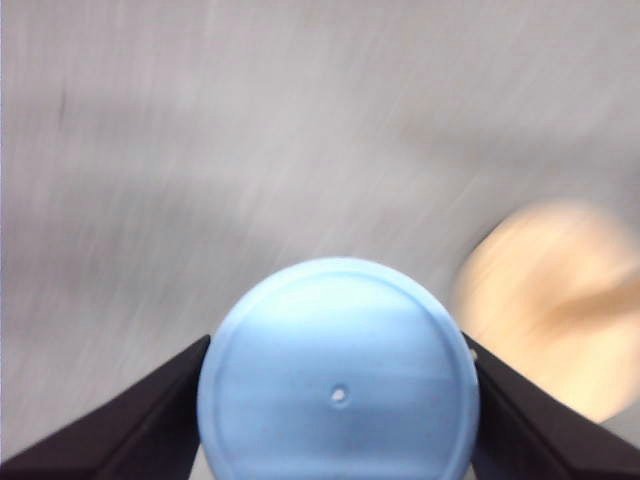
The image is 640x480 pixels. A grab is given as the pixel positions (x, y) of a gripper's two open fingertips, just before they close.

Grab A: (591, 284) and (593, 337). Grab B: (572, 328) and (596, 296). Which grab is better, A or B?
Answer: A

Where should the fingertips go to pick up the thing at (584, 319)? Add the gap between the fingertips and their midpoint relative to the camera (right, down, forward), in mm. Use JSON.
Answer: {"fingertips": [[575, 289], [594, 335]], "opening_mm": 35, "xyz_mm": [184, 53, 334]}

